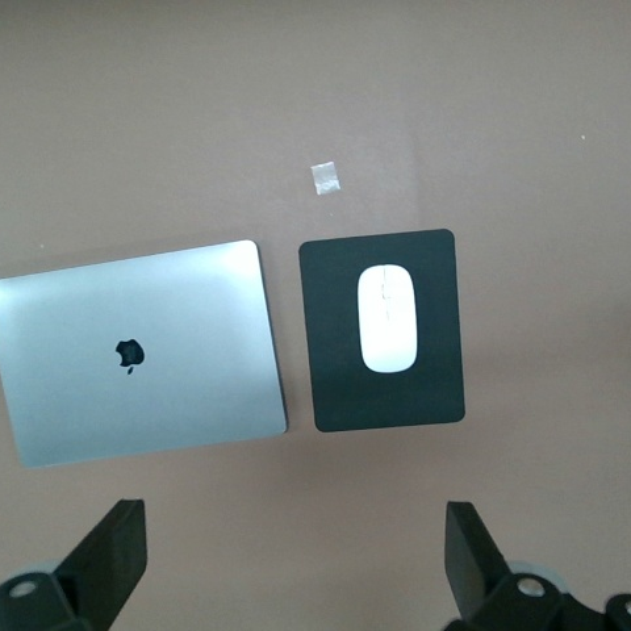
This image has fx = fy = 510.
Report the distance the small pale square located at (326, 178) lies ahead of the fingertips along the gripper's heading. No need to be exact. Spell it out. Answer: Thirty-eight centimetres.
